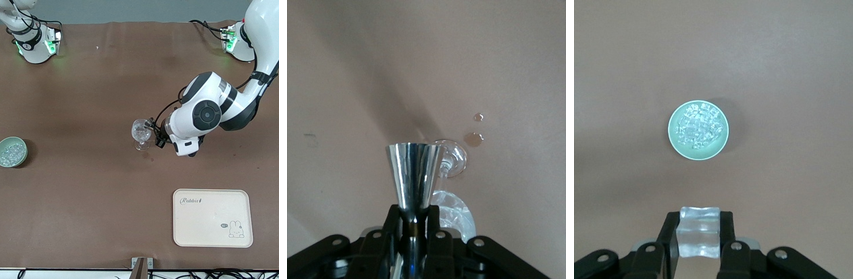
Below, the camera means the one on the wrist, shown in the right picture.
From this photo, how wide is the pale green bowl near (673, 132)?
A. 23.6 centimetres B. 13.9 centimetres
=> B.
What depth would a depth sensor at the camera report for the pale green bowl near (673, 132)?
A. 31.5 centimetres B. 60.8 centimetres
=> B.
